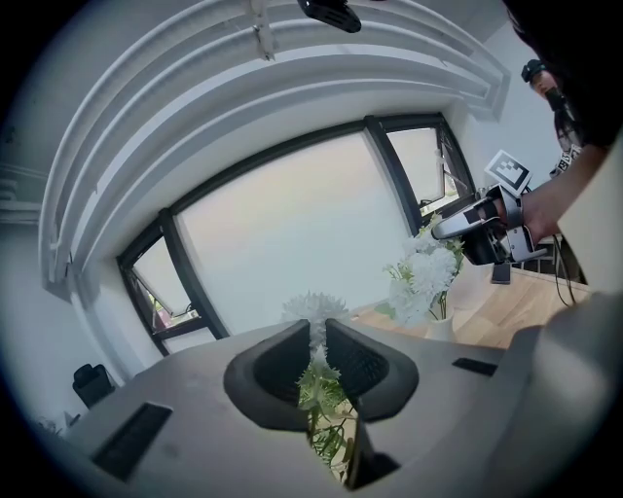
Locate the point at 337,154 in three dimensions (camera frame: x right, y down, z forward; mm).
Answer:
(165, -639, 888)

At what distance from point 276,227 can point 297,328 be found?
86.6cm

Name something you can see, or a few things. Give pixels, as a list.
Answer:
- white bloom (313, 309)
- vase (440, 328)

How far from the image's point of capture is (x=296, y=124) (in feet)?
2.179

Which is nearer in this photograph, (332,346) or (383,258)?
(332,346)

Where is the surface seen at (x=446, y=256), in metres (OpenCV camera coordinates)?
(0.195, 0.012, 0.172)

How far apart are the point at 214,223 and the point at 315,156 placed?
81.3 cm

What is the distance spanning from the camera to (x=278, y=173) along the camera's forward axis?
2.869 ft

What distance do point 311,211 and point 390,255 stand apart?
2.059 feet

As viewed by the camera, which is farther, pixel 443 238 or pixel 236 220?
pixel 236 220

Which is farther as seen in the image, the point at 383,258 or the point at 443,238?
the point at 383,258

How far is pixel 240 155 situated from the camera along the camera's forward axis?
724 millimetres

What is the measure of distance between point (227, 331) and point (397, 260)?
1.370 metres

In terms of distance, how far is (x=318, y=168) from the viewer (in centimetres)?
89.0

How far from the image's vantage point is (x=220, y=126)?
0.515 m

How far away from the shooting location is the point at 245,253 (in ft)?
2.986

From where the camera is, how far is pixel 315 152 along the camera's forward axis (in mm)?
876

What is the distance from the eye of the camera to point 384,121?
80.3cm
